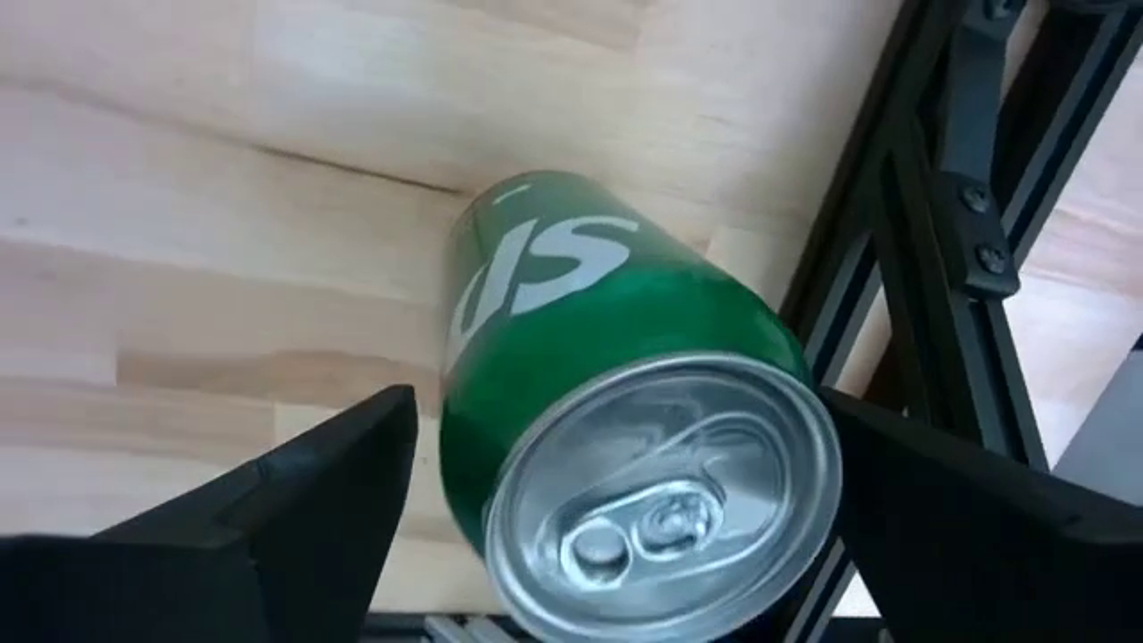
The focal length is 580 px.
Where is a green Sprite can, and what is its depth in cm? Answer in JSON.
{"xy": [640, 456], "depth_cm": 7.7}
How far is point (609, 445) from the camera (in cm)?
7.6
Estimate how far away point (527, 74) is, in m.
0.169
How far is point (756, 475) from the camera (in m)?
0.084
